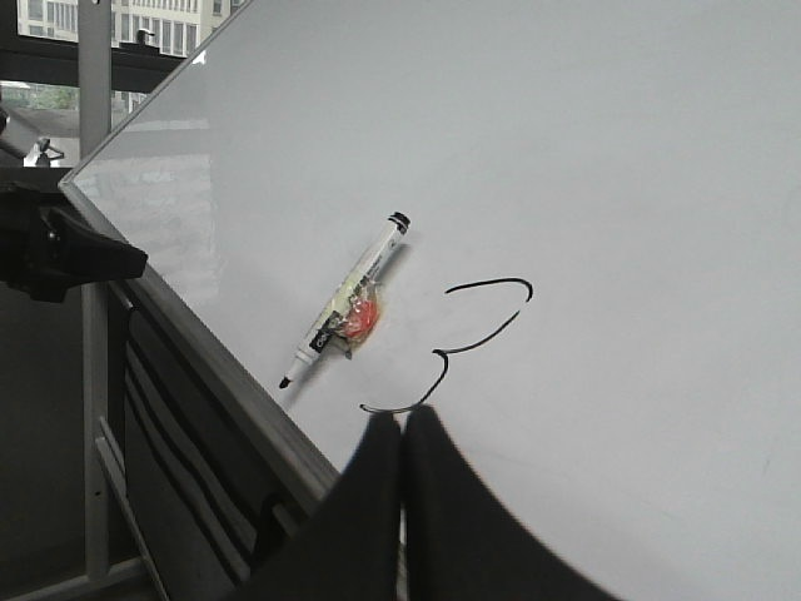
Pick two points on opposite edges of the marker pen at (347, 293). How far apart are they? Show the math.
Real size ≈ 14.0 cm
Edges: (281, 387), (404, 215)
Size in pixels = sqrt((404 - 281)^2 + (387 - 215)^2) = 211 px
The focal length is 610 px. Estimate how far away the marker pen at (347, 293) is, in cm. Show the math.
Depth = focal length * real size / size in pixels = 610 * 14.0 / 211 = 40.5 cm
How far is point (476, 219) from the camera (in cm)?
41.2
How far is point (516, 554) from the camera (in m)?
0.068
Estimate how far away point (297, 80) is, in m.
0.664
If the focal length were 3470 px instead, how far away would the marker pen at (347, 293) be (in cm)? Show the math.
Depth = focal length * real size / size in pixels = 3470 * 14.0 / 211 = 230.2 cm
